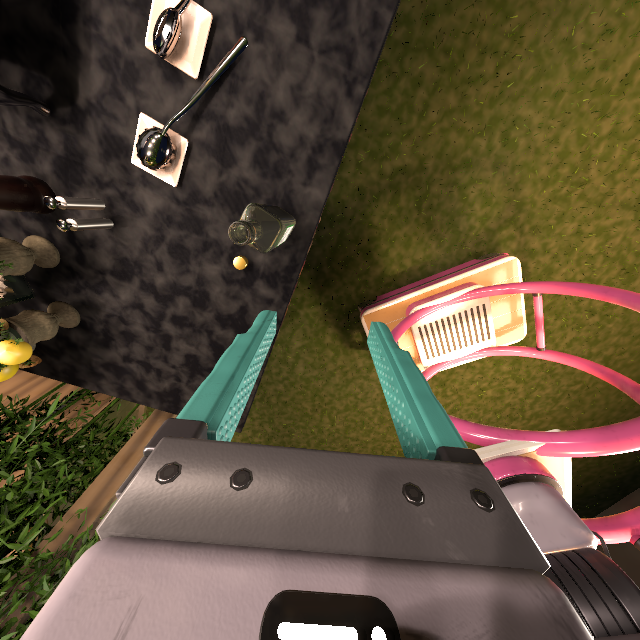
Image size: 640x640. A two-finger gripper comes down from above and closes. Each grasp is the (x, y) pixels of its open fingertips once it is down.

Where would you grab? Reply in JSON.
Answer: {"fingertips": [[235, 251], [248, 271]]}

